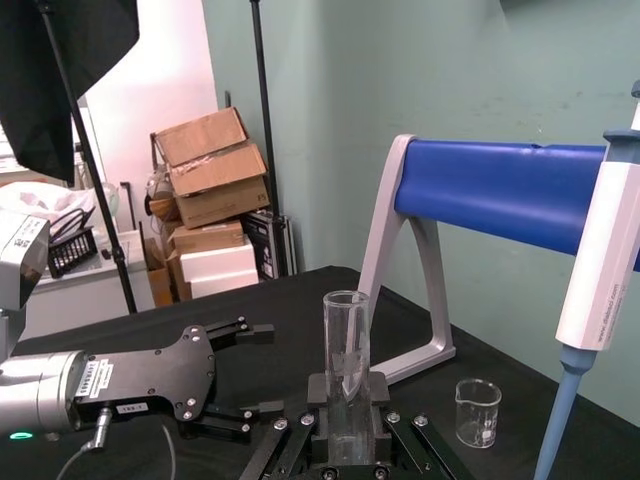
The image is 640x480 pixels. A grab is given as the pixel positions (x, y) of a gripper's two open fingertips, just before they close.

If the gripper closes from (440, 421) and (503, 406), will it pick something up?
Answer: Yes

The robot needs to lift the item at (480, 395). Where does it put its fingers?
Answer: [[442, 408], [510, 423]]

